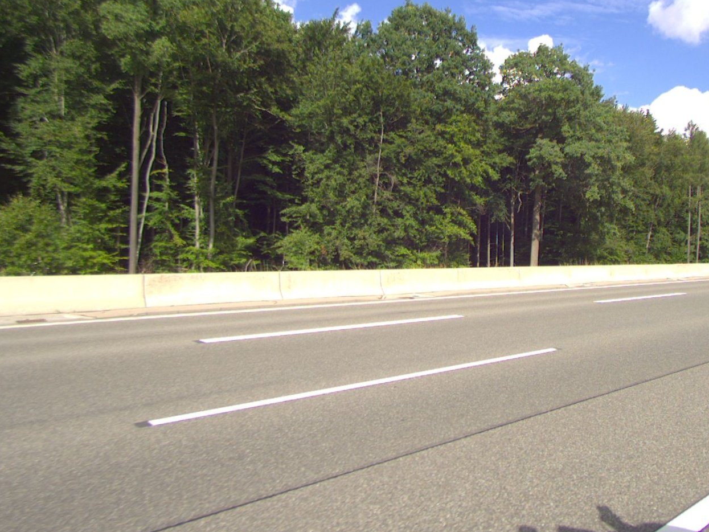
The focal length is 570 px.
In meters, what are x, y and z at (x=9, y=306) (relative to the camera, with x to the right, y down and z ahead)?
(-6.89, 0.77, 12.01)

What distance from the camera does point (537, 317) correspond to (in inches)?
477

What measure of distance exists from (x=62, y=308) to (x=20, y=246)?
21.7m

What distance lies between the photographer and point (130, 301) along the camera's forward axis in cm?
1332

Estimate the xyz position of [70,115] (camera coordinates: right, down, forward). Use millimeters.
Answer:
(-20704, -10642, 43167)

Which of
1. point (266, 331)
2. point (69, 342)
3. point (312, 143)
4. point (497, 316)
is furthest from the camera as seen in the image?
point (312, 143)

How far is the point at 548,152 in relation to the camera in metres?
48.9

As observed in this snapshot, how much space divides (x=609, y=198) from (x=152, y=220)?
139 feet

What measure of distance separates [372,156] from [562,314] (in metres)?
34.2

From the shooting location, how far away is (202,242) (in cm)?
4900

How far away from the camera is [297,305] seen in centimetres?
1474

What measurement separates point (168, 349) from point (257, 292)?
265 inches

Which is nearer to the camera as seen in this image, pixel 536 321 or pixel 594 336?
pixel 594 336

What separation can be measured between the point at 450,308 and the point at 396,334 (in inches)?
180

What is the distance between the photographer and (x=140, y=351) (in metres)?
8.34

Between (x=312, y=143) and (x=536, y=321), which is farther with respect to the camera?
(x=312, y=143)

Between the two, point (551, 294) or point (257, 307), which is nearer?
point (257, 307)

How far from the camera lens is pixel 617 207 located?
54.4 meters

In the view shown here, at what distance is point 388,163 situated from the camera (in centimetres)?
4821

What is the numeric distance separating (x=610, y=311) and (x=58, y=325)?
11756 millimetres

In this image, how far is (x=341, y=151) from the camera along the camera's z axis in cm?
4615

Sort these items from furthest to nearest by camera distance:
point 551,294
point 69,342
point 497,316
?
point 551,294
point 497,316
point 69,342

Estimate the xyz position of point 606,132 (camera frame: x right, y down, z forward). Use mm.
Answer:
(24654, -12514, 52989)
